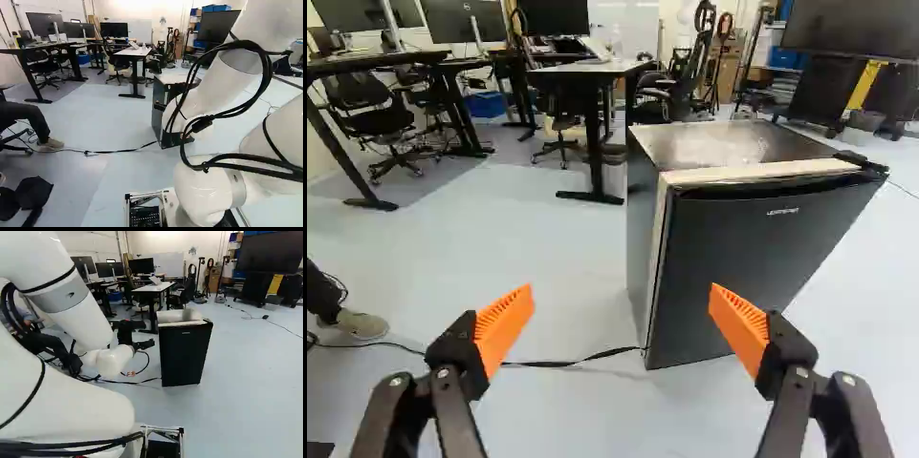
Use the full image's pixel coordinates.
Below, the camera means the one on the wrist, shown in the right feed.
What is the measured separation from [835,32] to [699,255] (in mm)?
4264

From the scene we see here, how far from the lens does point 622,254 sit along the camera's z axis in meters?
1.39

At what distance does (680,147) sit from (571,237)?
109.0cm

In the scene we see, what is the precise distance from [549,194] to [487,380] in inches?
76.85

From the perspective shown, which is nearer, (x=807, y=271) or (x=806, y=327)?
(x=807, y=271)

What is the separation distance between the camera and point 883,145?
2.88 meters

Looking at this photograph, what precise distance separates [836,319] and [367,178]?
3.92 m

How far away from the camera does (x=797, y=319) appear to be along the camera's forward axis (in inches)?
41.55

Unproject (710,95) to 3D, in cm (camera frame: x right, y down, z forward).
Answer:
(158.3, -259.9, 411.0)

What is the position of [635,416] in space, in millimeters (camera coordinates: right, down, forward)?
(44, 618, 786)

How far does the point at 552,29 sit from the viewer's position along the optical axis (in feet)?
6.17

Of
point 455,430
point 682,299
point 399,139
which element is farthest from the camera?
point 399,139

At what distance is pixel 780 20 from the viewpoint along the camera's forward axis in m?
3.40

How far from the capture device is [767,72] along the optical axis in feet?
13.15

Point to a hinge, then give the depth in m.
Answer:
(863,162), 0.469 m

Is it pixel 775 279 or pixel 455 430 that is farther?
pixel 775 279

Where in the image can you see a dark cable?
(561, 362)

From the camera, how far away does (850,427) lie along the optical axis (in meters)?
0.08

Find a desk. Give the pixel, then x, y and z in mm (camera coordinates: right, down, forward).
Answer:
(594,75), at (-123, -712, 981)

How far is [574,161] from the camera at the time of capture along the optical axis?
2479mm
